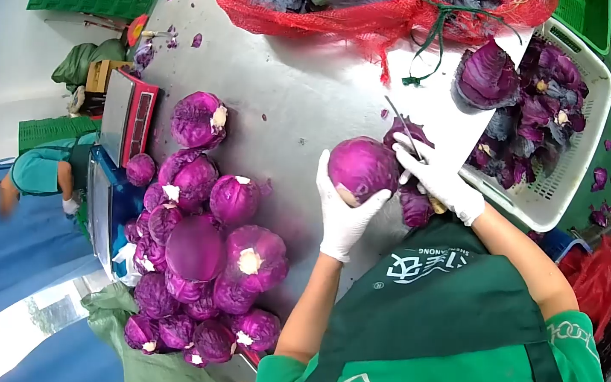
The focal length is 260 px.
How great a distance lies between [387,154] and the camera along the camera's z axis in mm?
375

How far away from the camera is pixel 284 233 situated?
22.52 inches

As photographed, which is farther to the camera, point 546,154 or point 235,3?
point 546,154

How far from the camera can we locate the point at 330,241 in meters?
0.376

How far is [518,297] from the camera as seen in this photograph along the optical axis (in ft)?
0.578

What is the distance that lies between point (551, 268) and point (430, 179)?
0.216m

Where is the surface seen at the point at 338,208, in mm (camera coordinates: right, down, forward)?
(48, 24, 375)

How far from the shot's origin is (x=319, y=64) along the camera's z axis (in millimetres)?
459

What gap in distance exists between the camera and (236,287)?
0.530 meters

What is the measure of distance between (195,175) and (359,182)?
0.345m

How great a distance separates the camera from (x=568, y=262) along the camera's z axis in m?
0.586

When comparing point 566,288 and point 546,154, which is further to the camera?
point 546,154

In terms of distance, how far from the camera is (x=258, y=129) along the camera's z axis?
1.785ft

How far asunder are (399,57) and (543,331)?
0.461 m

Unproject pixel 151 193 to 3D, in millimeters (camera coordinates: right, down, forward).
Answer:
(-417, 3, 624)

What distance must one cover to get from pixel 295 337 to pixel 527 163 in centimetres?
88.2

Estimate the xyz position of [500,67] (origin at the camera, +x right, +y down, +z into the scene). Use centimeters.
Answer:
(31.2, -20.8, 30.6)

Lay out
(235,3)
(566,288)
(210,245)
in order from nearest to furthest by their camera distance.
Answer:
(566,288)
(235,3)
(210,245)

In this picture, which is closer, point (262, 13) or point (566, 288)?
point (566, 288)

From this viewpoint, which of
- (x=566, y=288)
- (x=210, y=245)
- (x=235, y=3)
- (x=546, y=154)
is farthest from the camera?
(x=546, y=154)

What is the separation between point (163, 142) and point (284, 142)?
0.422 metres

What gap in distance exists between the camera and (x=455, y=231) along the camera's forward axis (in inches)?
14.52

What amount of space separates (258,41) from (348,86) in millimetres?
229
